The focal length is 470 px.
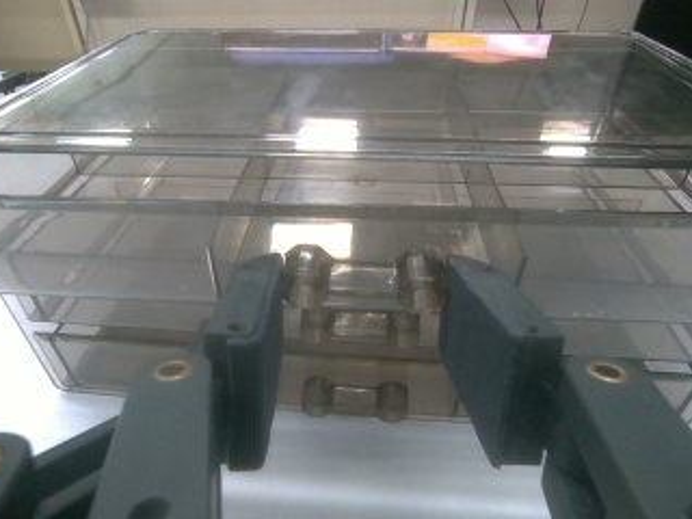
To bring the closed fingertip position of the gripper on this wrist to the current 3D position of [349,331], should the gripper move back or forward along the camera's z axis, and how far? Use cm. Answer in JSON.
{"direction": "forward", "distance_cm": 2.8}

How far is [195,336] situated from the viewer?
15.1cm

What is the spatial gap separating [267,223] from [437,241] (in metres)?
0.037

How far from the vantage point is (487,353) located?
7.9cm

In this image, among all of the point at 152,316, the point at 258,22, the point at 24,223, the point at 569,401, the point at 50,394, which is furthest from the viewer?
the point at 258,22

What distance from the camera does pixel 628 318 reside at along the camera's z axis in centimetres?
11.1

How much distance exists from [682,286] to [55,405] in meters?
0.206

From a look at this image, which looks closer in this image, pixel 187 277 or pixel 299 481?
pixel 187 277

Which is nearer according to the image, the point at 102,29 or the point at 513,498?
the point at 513,498

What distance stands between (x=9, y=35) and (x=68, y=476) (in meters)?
1.886

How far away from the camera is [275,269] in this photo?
0.093 meters

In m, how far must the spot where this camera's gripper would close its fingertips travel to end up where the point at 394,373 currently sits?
0.055

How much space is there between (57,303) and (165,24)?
1555 millimetres

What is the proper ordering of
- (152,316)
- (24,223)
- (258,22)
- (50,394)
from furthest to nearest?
(258,22) > (50,394) > (152,316) > (24,223)

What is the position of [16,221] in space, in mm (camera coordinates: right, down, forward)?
(-72, -8, 99)

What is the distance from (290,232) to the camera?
0.104 metres

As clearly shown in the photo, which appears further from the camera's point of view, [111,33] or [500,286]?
[111,33]

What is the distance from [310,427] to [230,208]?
10.5 centimetres

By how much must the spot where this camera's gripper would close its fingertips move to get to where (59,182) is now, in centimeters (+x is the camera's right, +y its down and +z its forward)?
(-7.6, -2.6, 0.3)

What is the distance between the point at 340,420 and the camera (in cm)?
17.6

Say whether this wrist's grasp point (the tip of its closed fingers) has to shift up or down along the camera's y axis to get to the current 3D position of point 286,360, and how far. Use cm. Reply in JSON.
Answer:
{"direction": "down", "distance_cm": 2.7}

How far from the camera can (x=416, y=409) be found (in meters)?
0.167

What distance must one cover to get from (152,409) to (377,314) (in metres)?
0.078

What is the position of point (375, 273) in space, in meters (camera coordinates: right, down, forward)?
(0.007, 0.003, 0.109)

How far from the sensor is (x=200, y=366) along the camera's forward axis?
68 mm

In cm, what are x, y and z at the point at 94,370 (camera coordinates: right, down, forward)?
(-9.3, 4.1, 16.8)

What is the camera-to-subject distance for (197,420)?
0.057 m
